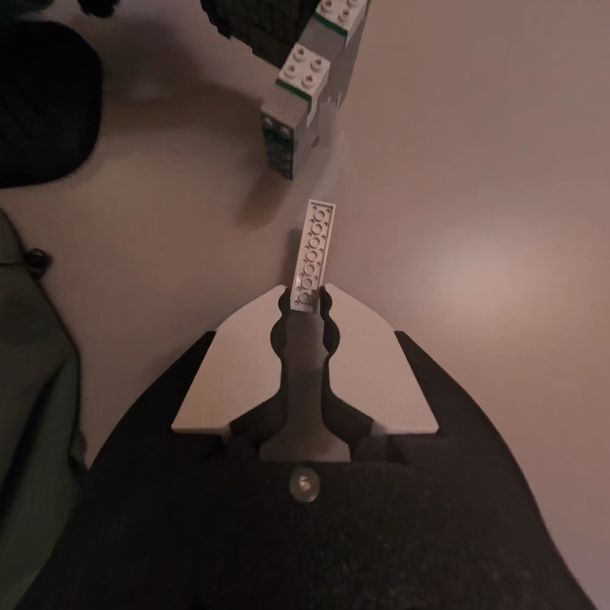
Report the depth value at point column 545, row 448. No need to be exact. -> 0.15 metres, roughly.
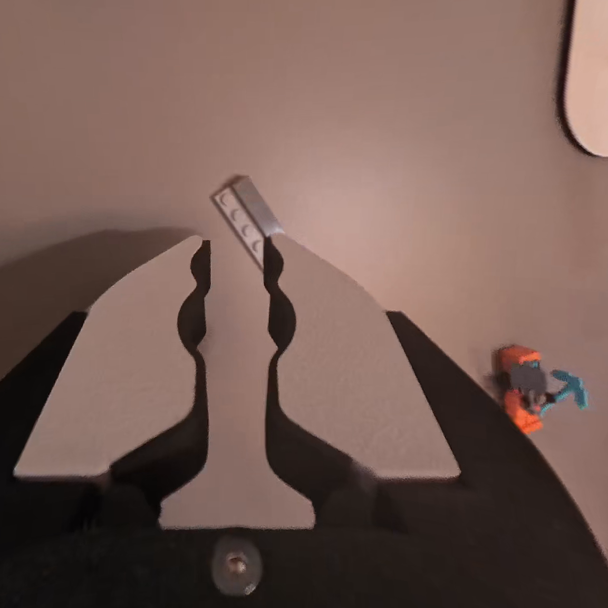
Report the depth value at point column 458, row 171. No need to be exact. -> 0.21 metres, roughly.
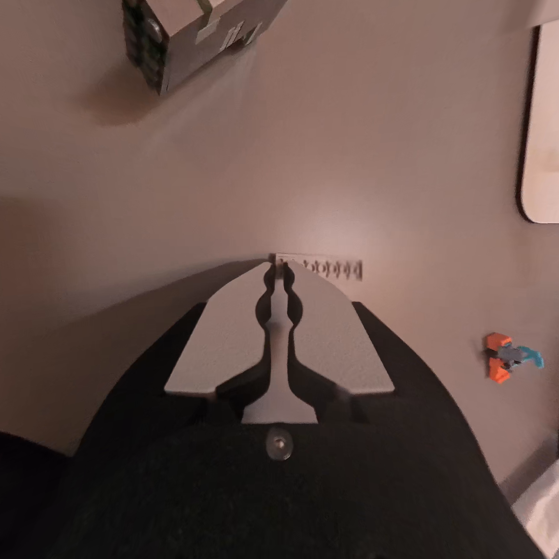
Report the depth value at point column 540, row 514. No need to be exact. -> 0.23 metres, roughly.
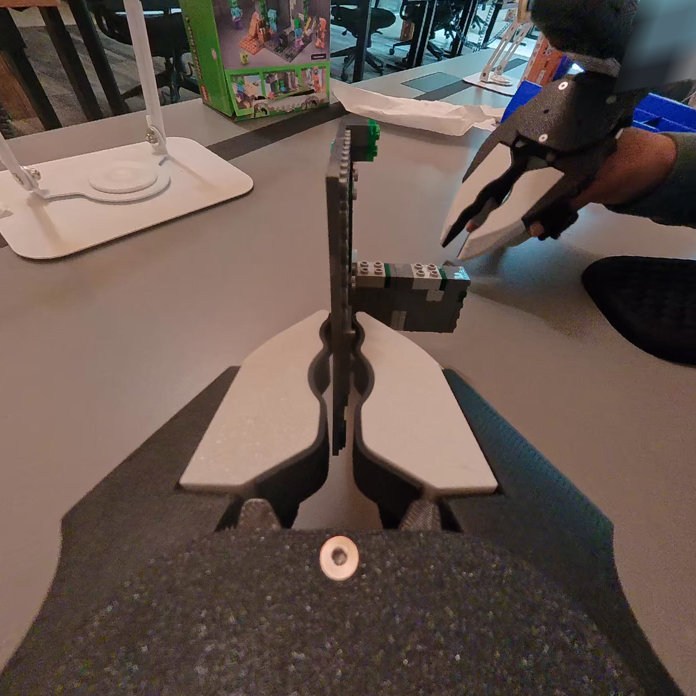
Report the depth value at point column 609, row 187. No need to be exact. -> 0.26 metres, roughly.
